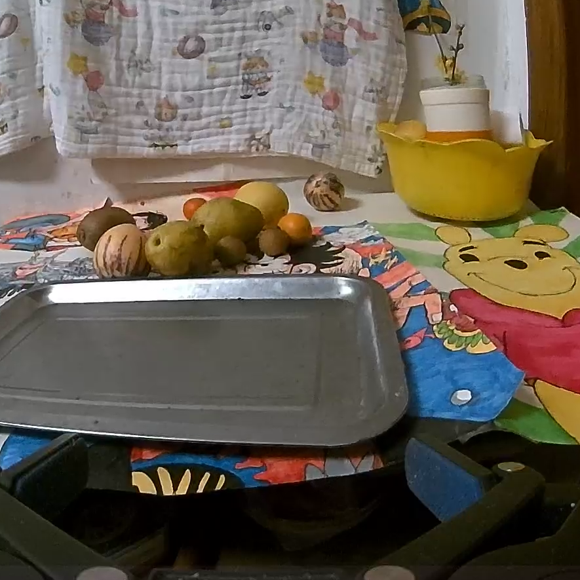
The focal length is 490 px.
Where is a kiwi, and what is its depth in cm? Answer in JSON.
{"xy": [90, 224], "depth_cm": 49.5}
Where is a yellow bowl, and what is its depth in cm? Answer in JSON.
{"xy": [457, 180], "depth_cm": 47.1}
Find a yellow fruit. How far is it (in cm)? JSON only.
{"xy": [268, 198], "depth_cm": 52.4}
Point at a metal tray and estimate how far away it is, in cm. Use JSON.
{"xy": [225, 360], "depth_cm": 30.2}
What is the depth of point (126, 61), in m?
0.553
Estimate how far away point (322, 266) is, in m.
0.437
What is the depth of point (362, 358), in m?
0.283
